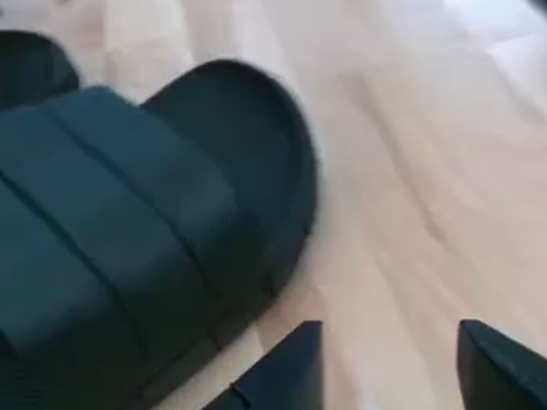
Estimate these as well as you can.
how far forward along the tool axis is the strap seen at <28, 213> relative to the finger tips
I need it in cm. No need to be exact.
Around 5cm forward.
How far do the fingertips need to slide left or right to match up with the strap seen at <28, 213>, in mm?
That's 100mm to the left.
